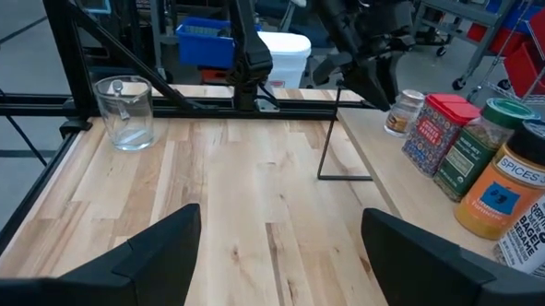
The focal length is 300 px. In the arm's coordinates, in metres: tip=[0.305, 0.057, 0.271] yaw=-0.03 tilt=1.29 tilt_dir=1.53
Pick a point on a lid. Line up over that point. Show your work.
Lid: at (527, 143)
Where the gripper would land: below the image
Offset right in the image ≈ 0.213 m
Offset up in the image ≈ 0.131 m
Image right, in the arm's axes = (cos(yaw), sin(yaw)) = (cos(-0.03), sin(-0.03)) = (1.000, -0.030)
Image up, in the arm's axes = (-sin(yaw), cos(yaw)) = (0.030, 1.000)
Move = offset right · image right + offset up · image up = 0.213 · (1.000, -0.030) + 0.131 · (0.030, 1.000) = (0.217, 0.125) m
Goal = tip + move = (0.305, 0.057) + (0.217, 0.125) = (0.522, 0.182) m
Distance to move = √(0.217² + 0.125²) = 0.250 m
Lined up before moving (within 0.02 m)? 0.250 ≥ 0.02, so no
